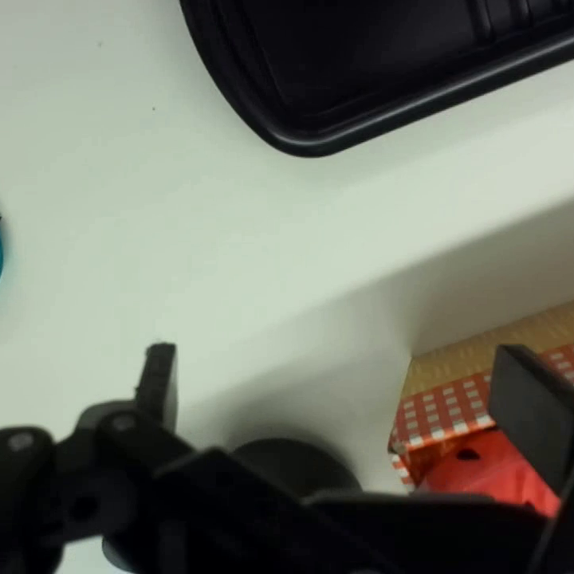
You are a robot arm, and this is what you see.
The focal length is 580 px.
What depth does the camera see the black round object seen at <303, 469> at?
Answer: 0.373 m.
